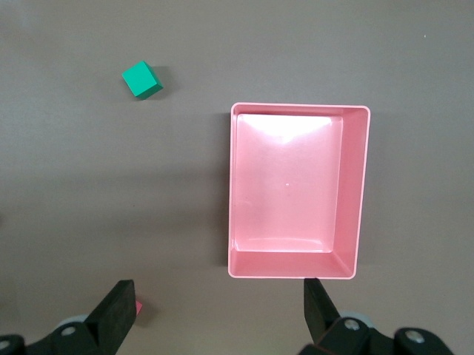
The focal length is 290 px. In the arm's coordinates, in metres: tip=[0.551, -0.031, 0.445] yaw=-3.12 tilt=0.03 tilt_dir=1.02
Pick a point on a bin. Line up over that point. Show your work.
Bin: pixel (297, 110)
Going straight down, the gripper lands at: (235, 178)
Offset right in the picture ≈ 0.121 m
Offset up in the picture ≈ 0.131 m
Picture right, in the arm's axes = (cos(yaw), sin(yaw)) = (cos(-3.12), sin(-3.12)) = (-1.000, -0.022)
Picture up, in the arm's axes = (-sin(yaw), cos(yaw)) = (0.022, -1.000)
Move = offset right × picture right + offset up × picture up = 0.121 × (-1.000, -0.022) + 0.131 × (0.022, -1.000) = (-0.118, -0.134) m
Target = tip + move = (0.551, -0.031) + (-0.118, -0.134) = (0.433, -0.165) m
Distance to move = √((-0.118)² + (-0.134)²) = 0.179 m
Lined up to begin with (within 0.02 m)? 0.179 ≥ 0.02, so no
